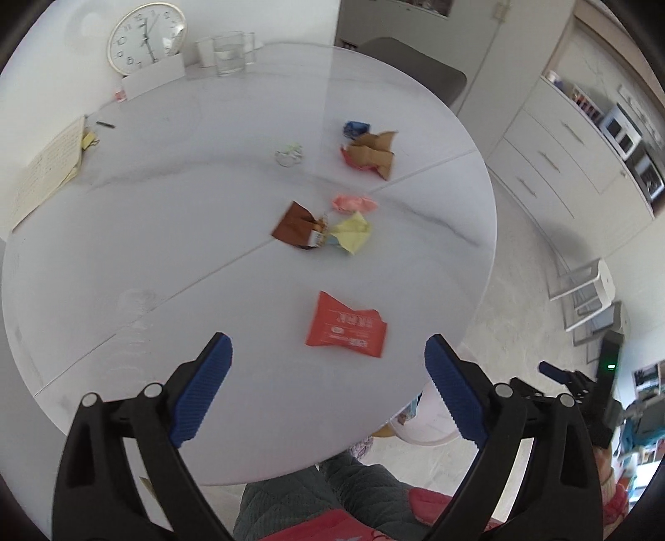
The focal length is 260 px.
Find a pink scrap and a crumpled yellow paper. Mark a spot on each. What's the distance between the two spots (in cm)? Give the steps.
Pink scrap: pixel (353, 204), depth ~ 31.7 cm
Crumpled yellow paper: pixel (353, 231), depth ~ 29.5 cm
Gap in the image plane ~ 3.9 cm
Depth gap = 31.7 - 29.5 = 2.2 cm
Distance = sqrt(gap in the image plane**2 + depth gap**2) = sqrt(3.9**2 + 2.2**2) = 4.5 cm
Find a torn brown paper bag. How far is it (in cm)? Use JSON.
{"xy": [371, 153], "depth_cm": 35.2}
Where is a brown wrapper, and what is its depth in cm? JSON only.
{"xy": [295, 224], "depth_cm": 29.7}
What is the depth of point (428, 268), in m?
0.310
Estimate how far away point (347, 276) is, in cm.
29.2
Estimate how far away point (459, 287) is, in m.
0.304
